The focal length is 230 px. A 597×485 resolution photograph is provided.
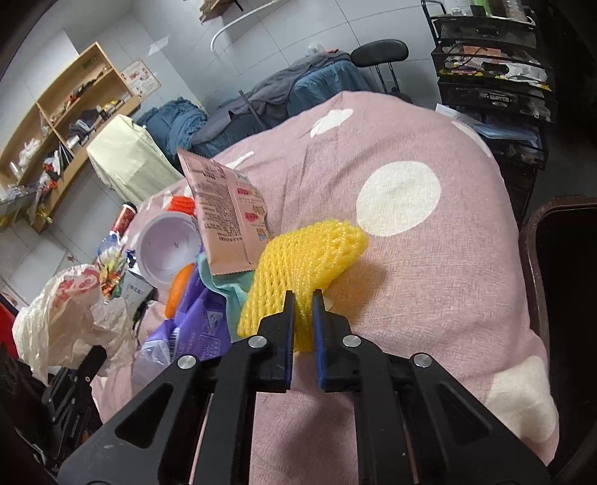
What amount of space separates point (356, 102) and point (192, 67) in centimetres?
265.3

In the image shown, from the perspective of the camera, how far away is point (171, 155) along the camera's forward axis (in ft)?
5.291

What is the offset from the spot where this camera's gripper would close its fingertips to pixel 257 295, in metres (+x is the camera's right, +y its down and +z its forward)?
(-0.029, -0.003, 0.008)

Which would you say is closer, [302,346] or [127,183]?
[302,346]

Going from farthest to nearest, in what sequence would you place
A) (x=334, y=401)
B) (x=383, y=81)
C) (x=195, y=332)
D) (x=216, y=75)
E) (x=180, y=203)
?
(x=216, y=75), (x=383, y=81), (x=180, y=203), (x=195, y=332), (x=334, y=401)

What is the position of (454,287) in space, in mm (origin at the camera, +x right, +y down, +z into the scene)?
(78, 24, 98)

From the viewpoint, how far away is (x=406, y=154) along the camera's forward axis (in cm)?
16.7

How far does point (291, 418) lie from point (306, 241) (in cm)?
10.6

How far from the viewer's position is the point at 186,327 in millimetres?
131

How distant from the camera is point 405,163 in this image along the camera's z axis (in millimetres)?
163

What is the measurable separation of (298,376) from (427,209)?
128 millimetres

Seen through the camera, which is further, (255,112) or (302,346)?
(255,112)

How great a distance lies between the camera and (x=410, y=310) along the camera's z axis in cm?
10.5

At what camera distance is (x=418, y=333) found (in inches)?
3.64

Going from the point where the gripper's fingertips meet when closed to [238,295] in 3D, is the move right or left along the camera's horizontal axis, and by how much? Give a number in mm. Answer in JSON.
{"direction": "left", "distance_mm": 46}

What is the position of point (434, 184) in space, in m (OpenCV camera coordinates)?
(0.093, -0.040, 0.140)

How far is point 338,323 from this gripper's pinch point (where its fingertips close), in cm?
4.1

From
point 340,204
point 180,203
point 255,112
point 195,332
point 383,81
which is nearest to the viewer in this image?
point 195,332

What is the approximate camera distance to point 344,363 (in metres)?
0.069

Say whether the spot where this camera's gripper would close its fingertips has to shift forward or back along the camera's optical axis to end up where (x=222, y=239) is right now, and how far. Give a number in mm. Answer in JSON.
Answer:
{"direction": "forward", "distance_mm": 42}

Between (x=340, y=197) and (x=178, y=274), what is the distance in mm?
177

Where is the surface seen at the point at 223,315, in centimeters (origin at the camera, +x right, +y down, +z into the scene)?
(-5.9, 5.5, 15.8)

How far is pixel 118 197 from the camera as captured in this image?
5.107ft

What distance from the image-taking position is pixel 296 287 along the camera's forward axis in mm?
124

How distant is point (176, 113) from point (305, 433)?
261.8 centimetres

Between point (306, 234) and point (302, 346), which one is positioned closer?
point (302, 346)

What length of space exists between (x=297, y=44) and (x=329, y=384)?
1.659 m
